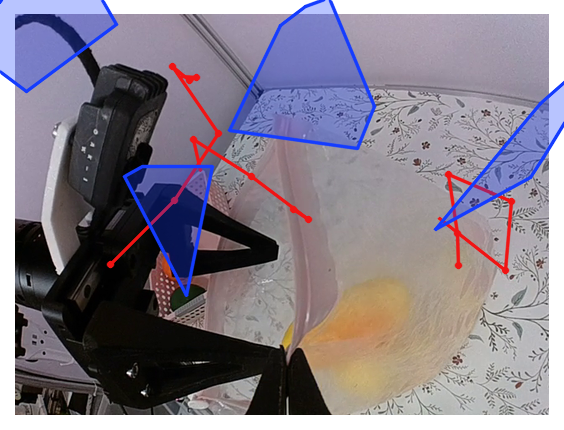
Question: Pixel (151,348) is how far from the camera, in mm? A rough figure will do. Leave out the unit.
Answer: 88

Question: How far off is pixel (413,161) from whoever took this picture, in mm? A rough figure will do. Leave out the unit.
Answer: 462

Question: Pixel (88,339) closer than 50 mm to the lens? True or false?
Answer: False

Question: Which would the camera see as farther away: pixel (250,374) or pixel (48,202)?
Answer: pixel (250,374)

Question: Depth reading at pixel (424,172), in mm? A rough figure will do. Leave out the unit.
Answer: 442

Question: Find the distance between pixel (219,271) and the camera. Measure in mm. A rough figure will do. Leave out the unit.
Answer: 188

